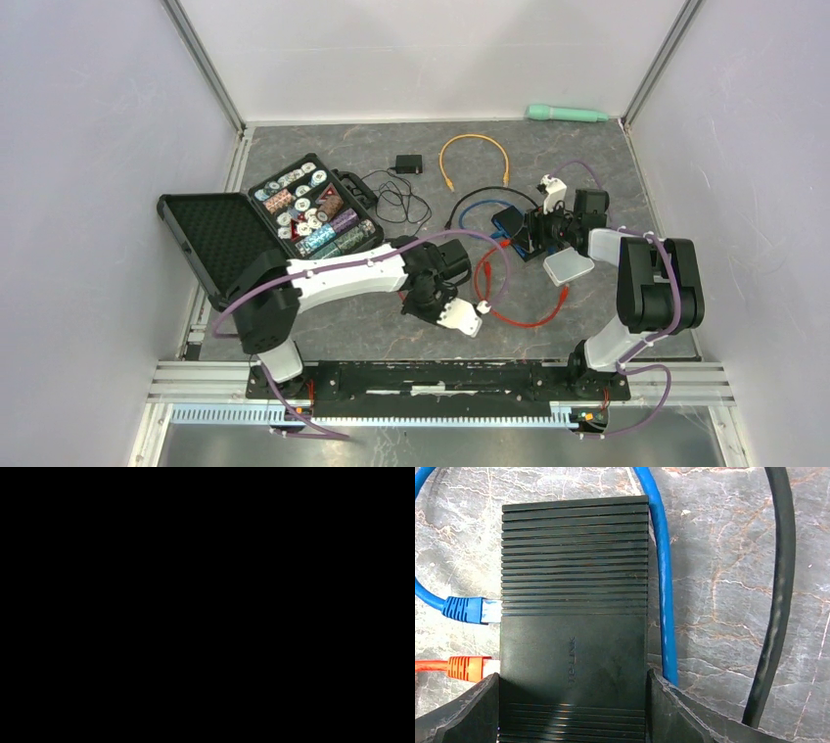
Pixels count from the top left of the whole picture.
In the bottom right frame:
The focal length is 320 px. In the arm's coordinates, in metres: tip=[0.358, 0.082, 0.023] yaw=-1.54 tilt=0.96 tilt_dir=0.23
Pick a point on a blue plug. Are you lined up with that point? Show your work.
Blue plug: pixel (466, 609)
Spot straight below the gripper: (574, 679)
Offset right in the picture ≈ -0.052 m
Offset up in the picture ≈ 0.035 m
Picture right, in the arm's axes = (cos(yaw), sin(yaw)) = (cos(-1.54), sin(-1.54)) = (0.031, -1.000)
Picture up, in the arm's axes = (-sin(yaw), cos(yaw)) = (1.000, 0.031)
Move = offset right · picture right + offset up · picture up = -0.052 · (0.031, -1.000) + 0.035 · (1.000, 0.031) = (0.033, 0.053) m
Target = tip + move = (0.358, 0.082) + (0.033, 0.053) = (0.391, 0.135) m
Length of the move = √(0.033² + 0.053²) = 0.062 m
Lined up (within 0.02 m)? 0.062 ≥ 0.02, so no
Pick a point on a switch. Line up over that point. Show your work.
Switch: pixel (573, 577)
Spot straight below the gripper: (574, 679)
Offset right in the picture ≈ 0.004 m
Offset up in the picture ≈ 0.045 m
Picture right, in the arm's axes = (cos(yaw), sin(yaw)) = (cos(-1.54), sin(-1.54)) = (0.031, -1.000)
Picture up, in the arm's axes = (-sin(yaw), cos(yaw)) = (1.000, 0.031)
Move = offset right · picture right + offset up · picture up = 0.004 · (0.031, -1.000) + 0.045 · (1.000, 0.031) = (0.045, -0.003) m
Target = tip + move = (0.358, 0.082) + (0.045, -0.003) = (0.403, 0.079) m
Length of the move = √(0.045² + (-0.003)²) = 0.045 m
Already lined up (within 0.02 m)? 0.045 ≥ 0.02, so no
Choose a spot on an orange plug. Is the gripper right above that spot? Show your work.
Orange plug: pixel (468, 667)
Spot straight below the gripper: (574, 679)
Offset right in the picture ≈ -0.052 m
Offset up in the picture ≈ 0.006 m
Picture right, in the arm's axes = (cos(yaw), sin(yaw)) = (cos(-1.54), sin(-1.54)) = (0.031, -1.000)
Picture up, in the arm's axes = (-sin(yaw), cos(yaw)) = (1.000, 0.031)
Move = offset right · picture right + offset up · picture up = -0.052 · (0.031, -1.000) + 0.006 · (1.000, 0.031) = (0.004, 0.052) m
Target = tip + move = (0.358, 0.082) + (0.004, 0.052) = (0.362, 0.134) m
Length of the move = √(0.004² + 0.052²) = 0.052 m
Lined up (within 0.02 m)? 0.052 ≥ 0.02, so no
